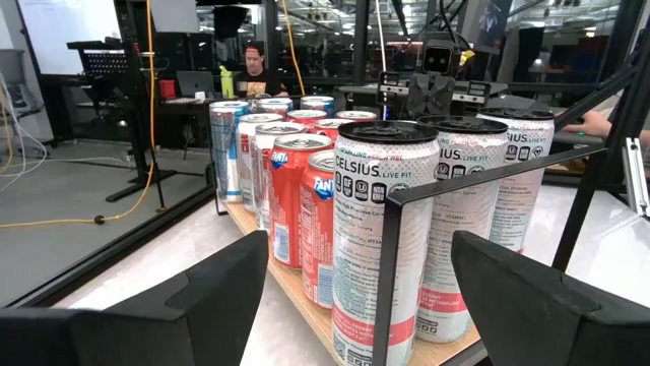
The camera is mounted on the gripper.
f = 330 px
- Is point x=607, y=180 out past 140 centimeters from the camera? Return a boolean.
- false
- Is point x=69, y=200 out past 100 centimeters from the camera? Return a boolean.
- true
- Is point x=289, y=264 out past 80 centimeters from the camera? Return a boolean.
- false
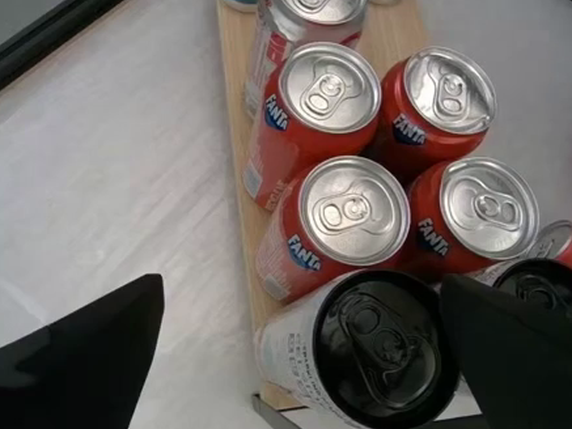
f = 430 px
- Is point x=505, y=199 out past 11 centimeters from the camera? Return a boolean.
- true
- Is point x=257, y=211 out past 60 centimeters from the camera? Return a boolean.
- false
- Is point x=354, y=382 out past 30 centimeters from the camera? Return a boolean.
- false
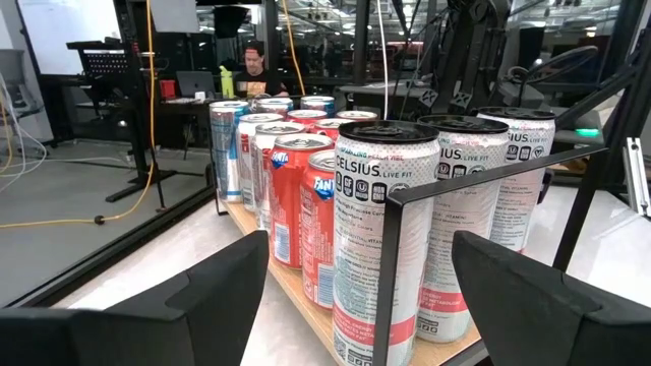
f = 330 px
- Is point x=4, y=144 out past 420 centimeters from the camera? Return a boolean.
- false
- Is point x=138, y=89 out past 90 centimeters from the camera? Return a boolean.
- true
- Is point x=59, y=193 out past 530 centimeters from the camera? Return a boolean.
- false
